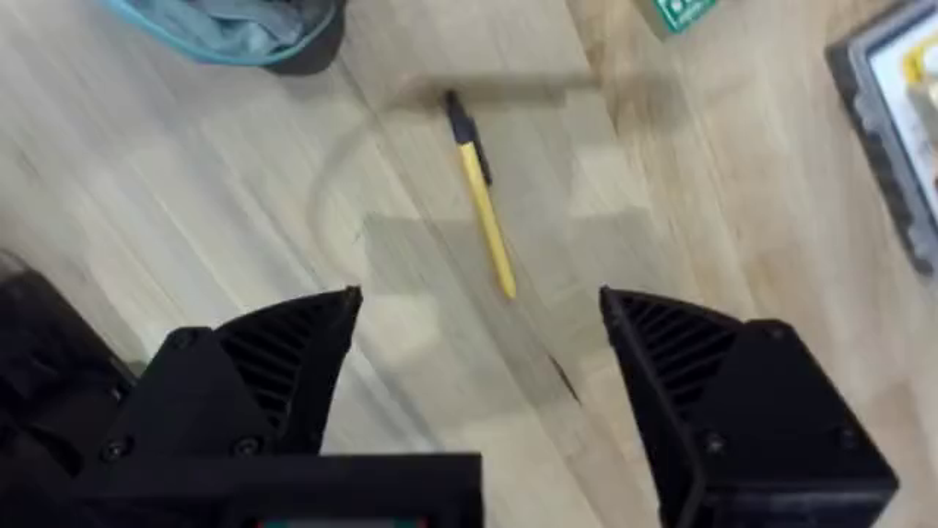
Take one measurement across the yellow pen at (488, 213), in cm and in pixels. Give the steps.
True span: about 14.4 cm
Edge pixels: (453, 91), (513, 298)
Span in the image = sqrt((513 - 453)^2 + (298 - 91)^2) = 216 px
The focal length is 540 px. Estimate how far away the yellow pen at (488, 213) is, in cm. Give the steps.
Distance from the camera = focal length * true span / span in the image = 540 * 14.4 / 216 = 36.0 cm
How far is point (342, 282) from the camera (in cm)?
37.2
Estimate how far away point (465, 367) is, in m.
0.402
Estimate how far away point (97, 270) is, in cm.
36.0
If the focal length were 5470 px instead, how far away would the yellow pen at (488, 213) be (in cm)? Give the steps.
Distance from the camera = focal length * true span / span in the image = 5470 * 14.4 / 216 = 364.7 cm
